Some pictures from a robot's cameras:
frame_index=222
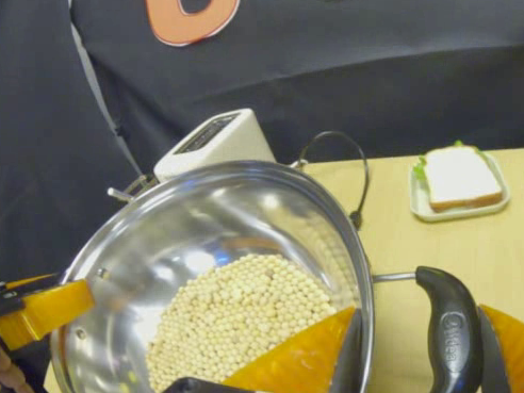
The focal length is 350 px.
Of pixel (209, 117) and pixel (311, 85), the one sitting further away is pixel (209, 117).
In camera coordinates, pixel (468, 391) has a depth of 8.0 cm.
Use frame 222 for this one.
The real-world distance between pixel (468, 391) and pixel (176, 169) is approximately 50.3 cm.
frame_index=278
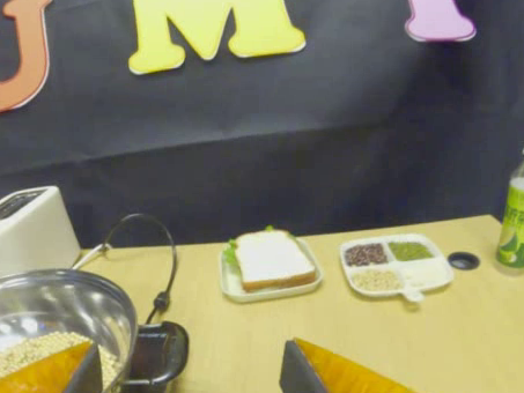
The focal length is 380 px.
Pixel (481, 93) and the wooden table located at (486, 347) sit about 62.8 cm from each other.
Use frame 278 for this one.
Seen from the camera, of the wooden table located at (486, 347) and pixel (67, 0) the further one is pixel (67, 0).
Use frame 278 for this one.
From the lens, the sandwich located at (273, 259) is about 55.4 cm away.
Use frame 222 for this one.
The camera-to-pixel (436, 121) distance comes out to 63.2 cm.
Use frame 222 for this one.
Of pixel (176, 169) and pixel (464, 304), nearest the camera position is pixel (464, 304).
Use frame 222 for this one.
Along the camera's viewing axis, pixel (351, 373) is 9.5 cm out.
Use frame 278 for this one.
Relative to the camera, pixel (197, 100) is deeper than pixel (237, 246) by 12.9 cm.
